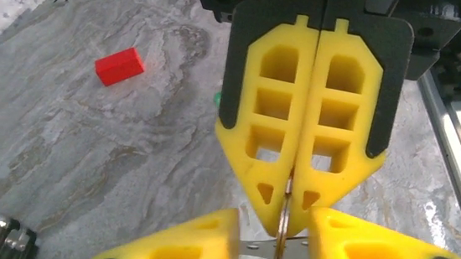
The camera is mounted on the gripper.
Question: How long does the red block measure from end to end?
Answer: 6.3 cm.

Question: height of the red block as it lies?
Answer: 2.9 cm.

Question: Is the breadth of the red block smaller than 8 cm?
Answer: Yes.

